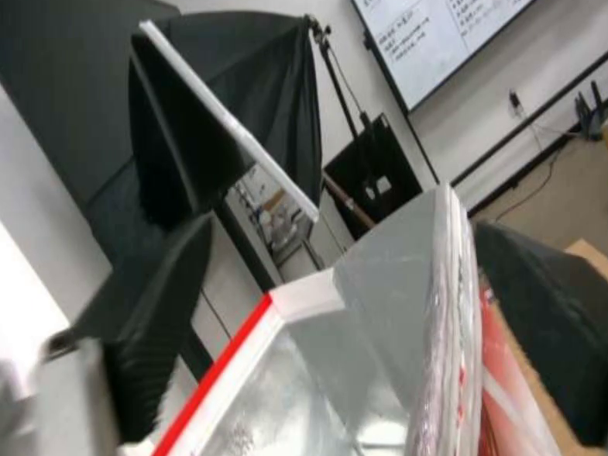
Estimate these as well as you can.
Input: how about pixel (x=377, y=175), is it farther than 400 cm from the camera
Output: No.
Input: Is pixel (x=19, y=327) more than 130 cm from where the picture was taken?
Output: No.
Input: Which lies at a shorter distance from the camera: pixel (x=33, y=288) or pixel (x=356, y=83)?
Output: pixel (x=33, y=288)
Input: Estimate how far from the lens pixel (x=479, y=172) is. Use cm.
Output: 252
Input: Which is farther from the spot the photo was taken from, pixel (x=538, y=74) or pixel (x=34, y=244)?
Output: pixel (x=538, y=74)
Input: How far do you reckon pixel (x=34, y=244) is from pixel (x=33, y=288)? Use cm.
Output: 7
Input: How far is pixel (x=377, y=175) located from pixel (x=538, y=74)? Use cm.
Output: 113
